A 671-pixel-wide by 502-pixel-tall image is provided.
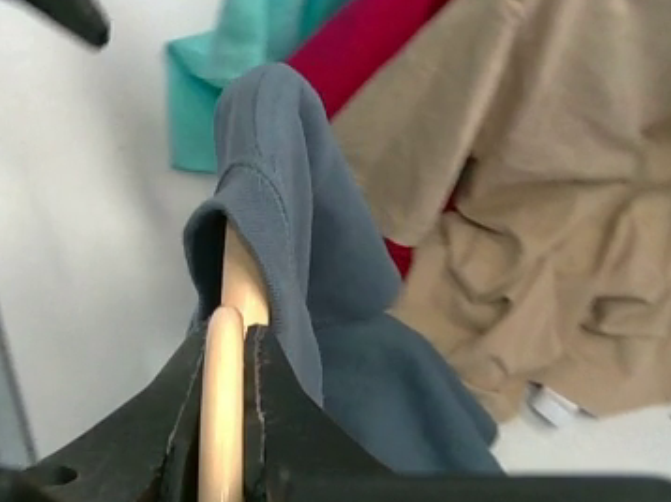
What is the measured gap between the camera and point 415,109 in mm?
445

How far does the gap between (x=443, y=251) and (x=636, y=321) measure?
0.516 feet

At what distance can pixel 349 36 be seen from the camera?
17.41 inches

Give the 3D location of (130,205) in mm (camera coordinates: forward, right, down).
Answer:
(606, -173, -39)

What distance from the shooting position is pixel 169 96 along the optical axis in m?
0.660

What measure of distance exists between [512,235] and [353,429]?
0.662 ft

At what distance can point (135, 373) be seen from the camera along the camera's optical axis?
0.542 m

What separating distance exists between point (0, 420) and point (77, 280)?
0.121 meters

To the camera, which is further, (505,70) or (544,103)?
(544,103)

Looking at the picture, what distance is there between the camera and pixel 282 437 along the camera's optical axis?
8.8 centimetres

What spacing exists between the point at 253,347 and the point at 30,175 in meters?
0.534

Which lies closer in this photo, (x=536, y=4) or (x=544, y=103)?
(x=536, y=4)

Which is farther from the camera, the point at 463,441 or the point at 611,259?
the point at 611,259

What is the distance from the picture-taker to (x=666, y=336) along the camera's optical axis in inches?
24.37

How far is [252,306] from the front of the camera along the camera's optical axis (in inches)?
7.07

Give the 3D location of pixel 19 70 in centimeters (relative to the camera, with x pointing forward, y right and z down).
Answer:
(64.4, -28.7, -16.5)

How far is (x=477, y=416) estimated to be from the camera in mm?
549

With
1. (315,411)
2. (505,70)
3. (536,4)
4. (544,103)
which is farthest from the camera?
(544,103)

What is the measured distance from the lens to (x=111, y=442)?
83 mm

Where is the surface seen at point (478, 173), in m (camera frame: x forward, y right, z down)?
(0.547, 0.103, -0.057)

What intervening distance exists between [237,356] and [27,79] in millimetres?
607

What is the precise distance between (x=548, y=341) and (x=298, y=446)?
1.753 feet

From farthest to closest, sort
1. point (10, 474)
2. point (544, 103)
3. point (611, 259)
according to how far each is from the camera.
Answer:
point (611, 259)
point (544, 103)
point (10, 474)
